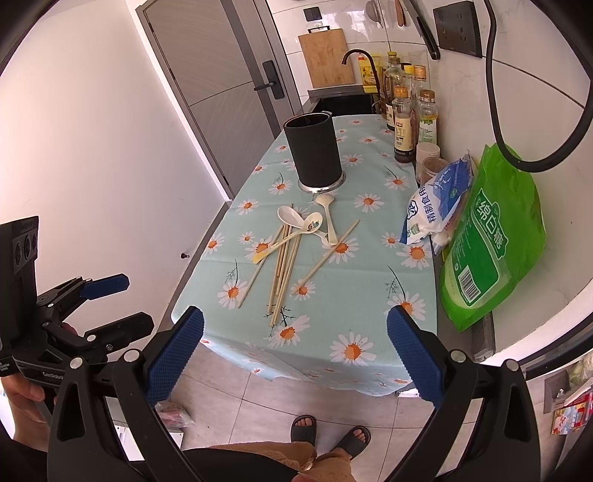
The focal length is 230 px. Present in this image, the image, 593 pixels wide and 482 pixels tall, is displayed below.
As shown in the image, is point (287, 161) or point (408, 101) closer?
point (408, 101)

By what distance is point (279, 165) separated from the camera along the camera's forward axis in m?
0.655

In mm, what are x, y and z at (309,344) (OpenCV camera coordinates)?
(21, 140, 303)

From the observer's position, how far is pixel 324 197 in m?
0.479

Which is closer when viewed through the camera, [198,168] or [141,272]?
[141,272]

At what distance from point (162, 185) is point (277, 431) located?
5.777ft

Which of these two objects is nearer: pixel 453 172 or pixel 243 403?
pixel 453 172

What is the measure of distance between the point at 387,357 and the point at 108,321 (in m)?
1.590

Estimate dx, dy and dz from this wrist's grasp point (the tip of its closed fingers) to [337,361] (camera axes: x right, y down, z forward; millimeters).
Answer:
(58, 121, 148)

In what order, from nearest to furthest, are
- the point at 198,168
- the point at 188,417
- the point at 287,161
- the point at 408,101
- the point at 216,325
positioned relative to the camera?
the point at 216,325, the point at 408,101, the point at 287,161, the point at 188,417, the point at 198,168

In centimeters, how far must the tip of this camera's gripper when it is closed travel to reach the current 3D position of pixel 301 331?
21.0

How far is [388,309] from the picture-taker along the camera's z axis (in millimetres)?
303

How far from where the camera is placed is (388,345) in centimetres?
26.9

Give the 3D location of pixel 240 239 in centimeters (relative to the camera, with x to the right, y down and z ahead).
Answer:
(-11.6, -1.4, 48.6)

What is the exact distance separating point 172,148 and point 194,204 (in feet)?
1.740

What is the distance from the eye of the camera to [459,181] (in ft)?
0.828

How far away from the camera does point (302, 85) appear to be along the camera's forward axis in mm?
1143

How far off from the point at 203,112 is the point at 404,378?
1890 millimetres

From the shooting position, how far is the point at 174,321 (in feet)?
1.274

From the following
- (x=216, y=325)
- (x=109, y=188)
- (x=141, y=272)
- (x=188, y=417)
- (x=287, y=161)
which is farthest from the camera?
(x=141, y=272)

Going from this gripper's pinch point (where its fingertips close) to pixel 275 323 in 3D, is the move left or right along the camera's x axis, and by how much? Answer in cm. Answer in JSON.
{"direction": "left", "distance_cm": 2.9}

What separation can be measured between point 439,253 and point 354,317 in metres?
0.181

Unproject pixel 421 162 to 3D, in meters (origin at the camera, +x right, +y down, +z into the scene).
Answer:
(0.264, -0.173, 0.396)

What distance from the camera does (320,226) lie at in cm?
44.4

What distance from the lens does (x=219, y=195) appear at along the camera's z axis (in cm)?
206.6

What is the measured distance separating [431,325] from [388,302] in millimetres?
76

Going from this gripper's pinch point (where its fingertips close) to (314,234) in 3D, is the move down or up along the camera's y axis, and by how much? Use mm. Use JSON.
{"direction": "up", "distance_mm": 58}
